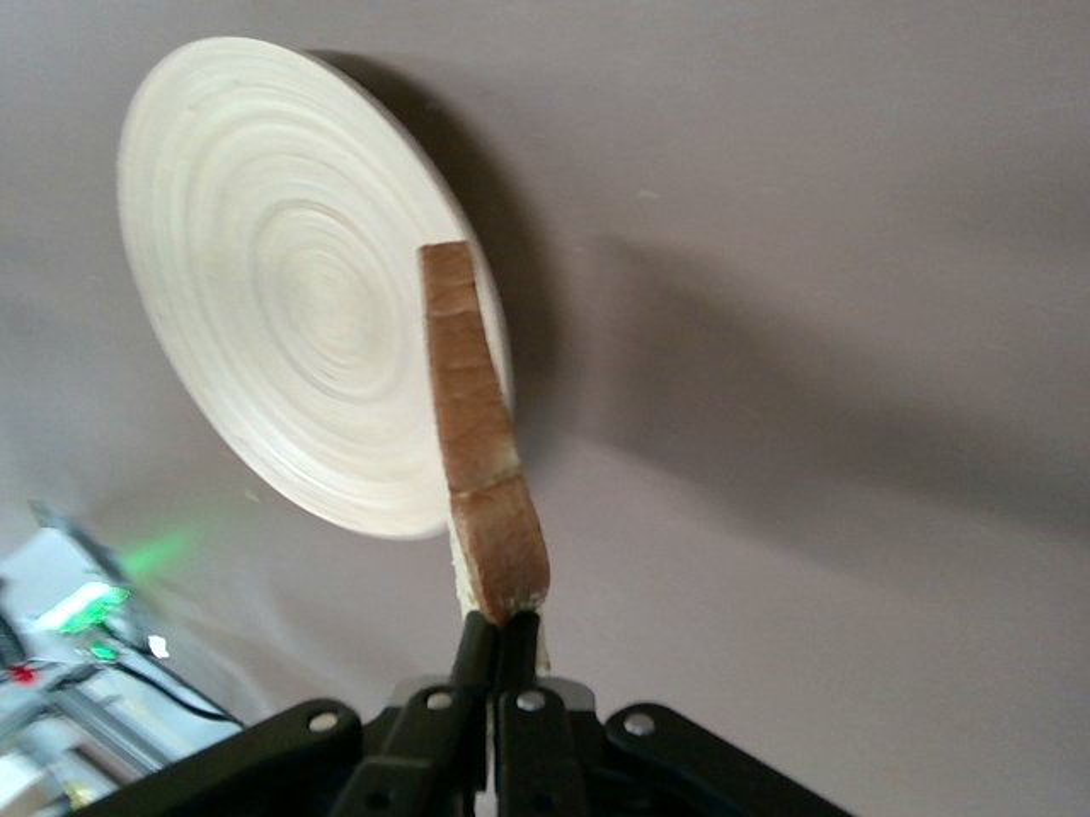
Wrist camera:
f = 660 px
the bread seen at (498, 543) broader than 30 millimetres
No
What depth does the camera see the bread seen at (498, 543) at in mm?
Close to 152 millimetres.
